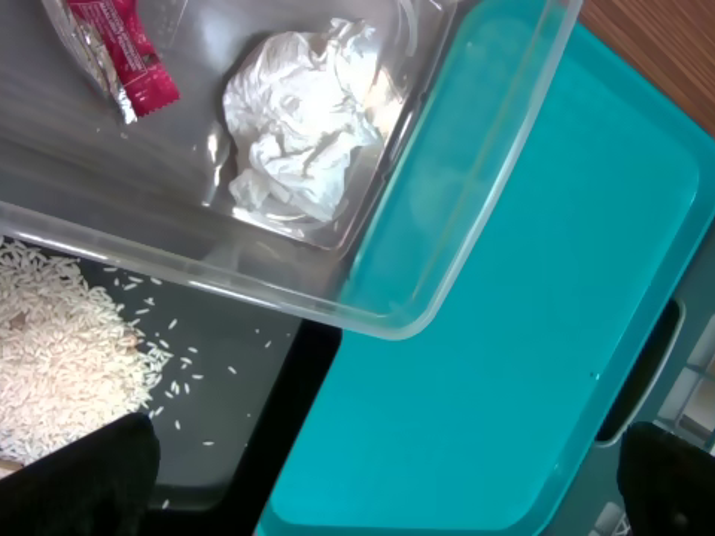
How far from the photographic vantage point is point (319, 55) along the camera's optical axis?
214mm

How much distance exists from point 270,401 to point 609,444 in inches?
12.56

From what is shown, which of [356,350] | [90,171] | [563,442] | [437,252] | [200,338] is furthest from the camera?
[563,442]

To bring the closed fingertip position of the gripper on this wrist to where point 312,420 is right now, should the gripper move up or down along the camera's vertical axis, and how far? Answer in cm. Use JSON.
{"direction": "down", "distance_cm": 7.2}

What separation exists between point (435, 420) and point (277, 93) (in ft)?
0.90

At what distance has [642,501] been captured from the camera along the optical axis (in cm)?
8.4

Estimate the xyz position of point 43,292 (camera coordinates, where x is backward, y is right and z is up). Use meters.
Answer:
(-0.253, -0.157, -0.012)

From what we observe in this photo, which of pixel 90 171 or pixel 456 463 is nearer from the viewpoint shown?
pixel 90 171

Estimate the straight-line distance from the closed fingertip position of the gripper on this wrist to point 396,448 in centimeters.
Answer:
30.0

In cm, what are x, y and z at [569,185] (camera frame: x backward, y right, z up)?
(-35.5, 16.1, 6.2)

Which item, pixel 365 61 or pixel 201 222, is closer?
pixel 365 61

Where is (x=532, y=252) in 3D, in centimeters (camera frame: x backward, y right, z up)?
(-36.3, 13.4, 1.2)

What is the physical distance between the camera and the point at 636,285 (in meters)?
0.42

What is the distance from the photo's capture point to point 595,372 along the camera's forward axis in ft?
1.42

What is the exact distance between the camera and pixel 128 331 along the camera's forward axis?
27.4 centimetres

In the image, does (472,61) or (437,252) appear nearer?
(437,252)

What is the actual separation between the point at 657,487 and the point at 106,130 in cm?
25.9

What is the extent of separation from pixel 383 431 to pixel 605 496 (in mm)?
228

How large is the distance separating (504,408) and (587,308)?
112mm

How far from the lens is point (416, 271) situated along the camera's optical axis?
22.9cm

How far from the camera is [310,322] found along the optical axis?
0.31m

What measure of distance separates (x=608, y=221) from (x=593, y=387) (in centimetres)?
16.3

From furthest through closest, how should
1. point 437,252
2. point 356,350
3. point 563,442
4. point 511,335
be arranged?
point 563,442, point 511,335, point 356,350, point 437,252

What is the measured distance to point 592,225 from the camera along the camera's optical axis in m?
0.38

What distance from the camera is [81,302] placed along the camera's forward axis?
26.1 cm

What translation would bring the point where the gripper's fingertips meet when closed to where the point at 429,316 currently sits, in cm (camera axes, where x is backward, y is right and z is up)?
(-12.1, 2.7, 1.2)

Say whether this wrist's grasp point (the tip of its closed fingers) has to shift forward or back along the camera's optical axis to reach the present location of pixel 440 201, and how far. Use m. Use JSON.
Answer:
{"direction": "forward", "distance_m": 0.144}
